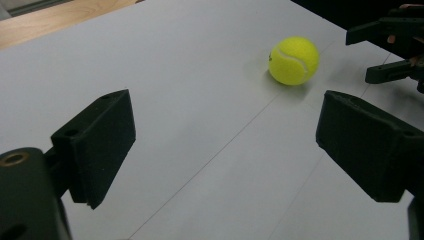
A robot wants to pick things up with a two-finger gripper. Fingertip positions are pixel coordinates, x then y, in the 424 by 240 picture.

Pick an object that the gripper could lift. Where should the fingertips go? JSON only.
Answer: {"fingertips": [[263, 52], [319, 77]]}

